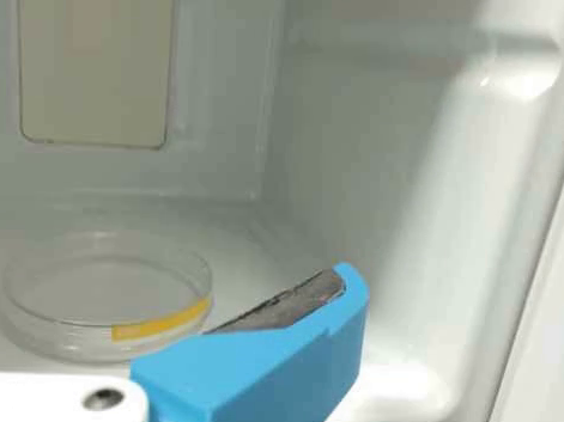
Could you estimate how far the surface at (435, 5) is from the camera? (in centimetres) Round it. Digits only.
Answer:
24
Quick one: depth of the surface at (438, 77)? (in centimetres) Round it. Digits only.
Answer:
23
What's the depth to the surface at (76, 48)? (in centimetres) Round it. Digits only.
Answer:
37
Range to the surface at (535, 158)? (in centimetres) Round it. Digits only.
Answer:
19
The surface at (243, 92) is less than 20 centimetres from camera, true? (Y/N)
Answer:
N.
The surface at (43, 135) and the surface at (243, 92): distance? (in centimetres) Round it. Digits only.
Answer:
15
